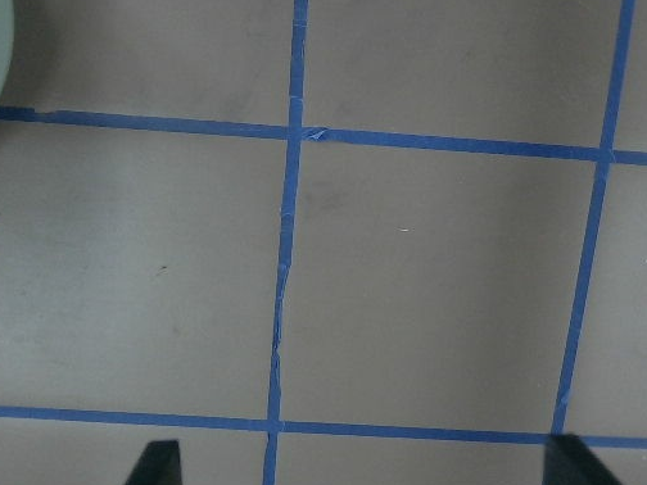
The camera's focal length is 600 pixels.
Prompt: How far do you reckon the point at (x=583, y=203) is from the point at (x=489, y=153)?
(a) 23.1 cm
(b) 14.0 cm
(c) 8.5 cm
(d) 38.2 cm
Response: (c) 8.5 cm

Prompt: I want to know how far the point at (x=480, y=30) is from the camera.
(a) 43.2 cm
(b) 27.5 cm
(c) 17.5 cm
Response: (a) 43.2 cm

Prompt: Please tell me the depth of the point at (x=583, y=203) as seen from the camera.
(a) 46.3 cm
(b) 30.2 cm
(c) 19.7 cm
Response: (a) 46.3 cm

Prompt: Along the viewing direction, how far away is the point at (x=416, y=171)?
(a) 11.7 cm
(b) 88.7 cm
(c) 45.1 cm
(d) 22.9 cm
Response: (c) 45.1 cm

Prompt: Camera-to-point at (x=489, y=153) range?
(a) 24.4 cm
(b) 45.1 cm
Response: (b) 45.1 cm

